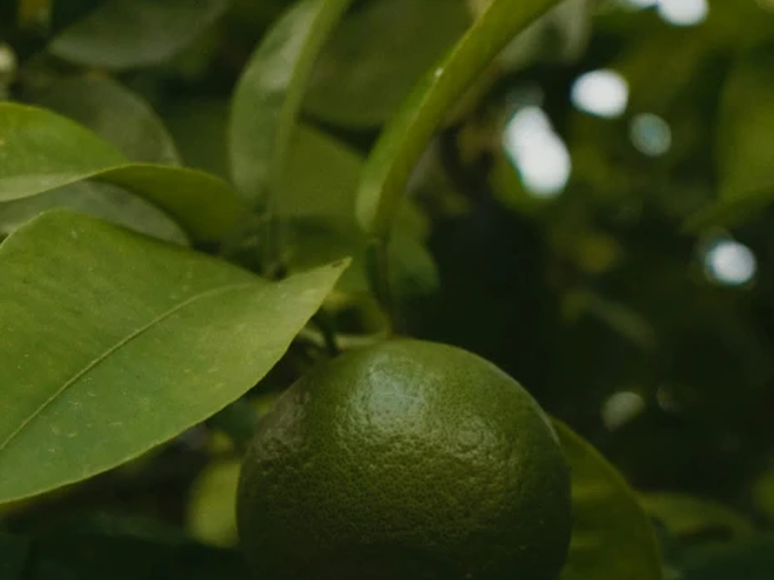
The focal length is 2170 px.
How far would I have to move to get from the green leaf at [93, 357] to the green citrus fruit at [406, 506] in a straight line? Around 66 mm, point to point.
